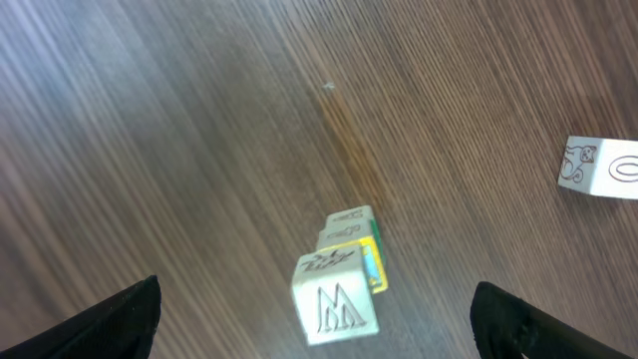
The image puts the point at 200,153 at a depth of 21.7 cm.
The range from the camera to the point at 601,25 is 18.3 cm.
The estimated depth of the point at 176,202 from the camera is 22.6 cm.
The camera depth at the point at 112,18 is 20.5 cm.
